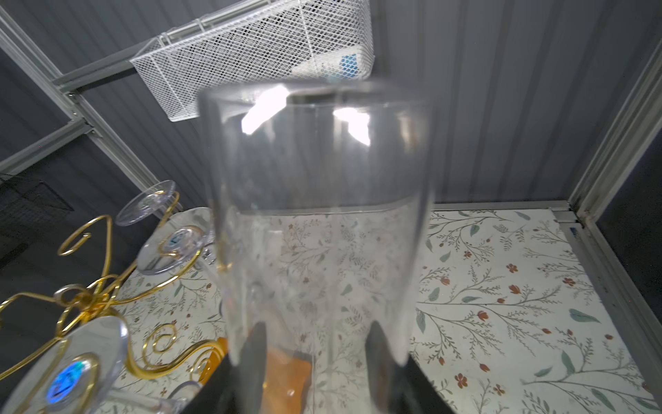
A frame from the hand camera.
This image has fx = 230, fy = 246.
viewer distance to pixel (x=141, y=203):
280 mm.
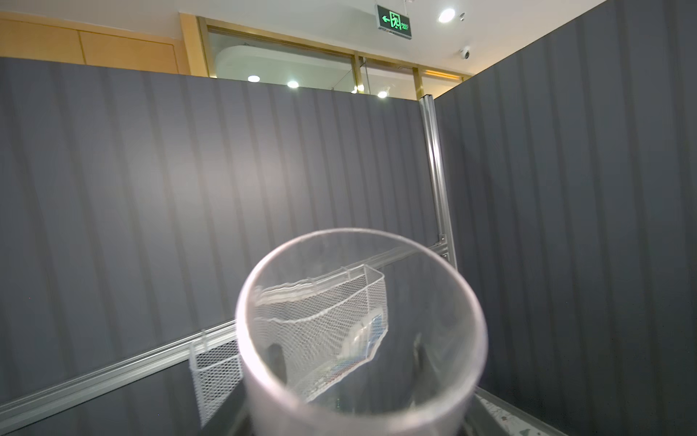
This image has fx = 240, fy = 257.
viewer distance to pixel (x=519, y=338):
731 mm.
